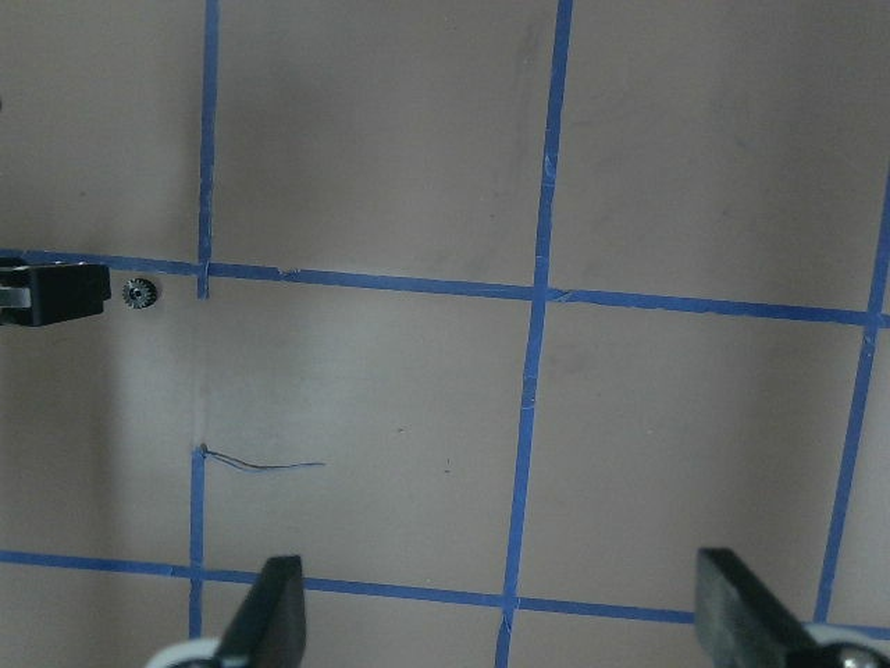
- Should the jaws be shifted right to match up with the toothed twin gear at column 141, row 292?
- nope
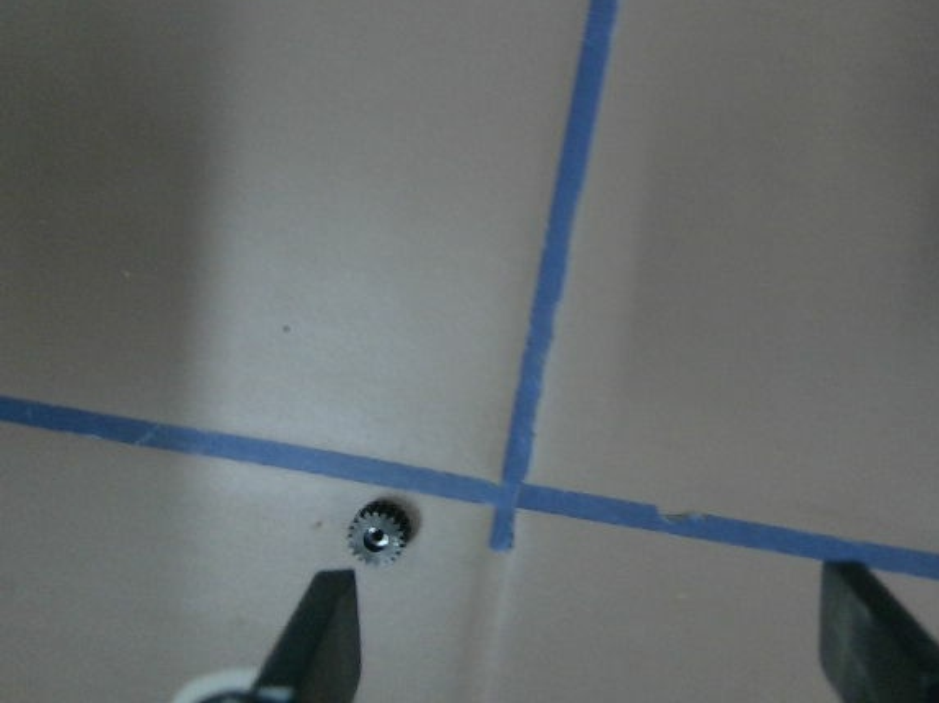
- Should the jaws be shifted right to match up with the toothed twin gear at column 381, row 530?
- nope
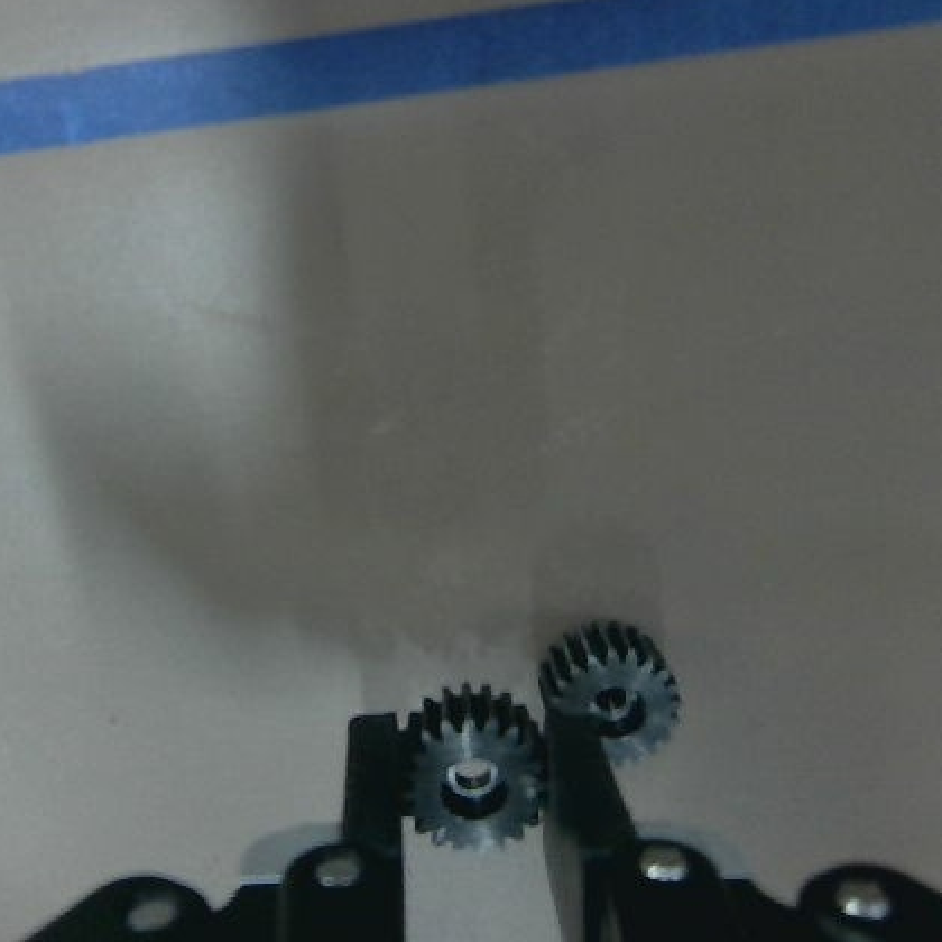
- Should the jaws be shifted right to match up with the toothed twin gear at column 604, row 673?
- yep
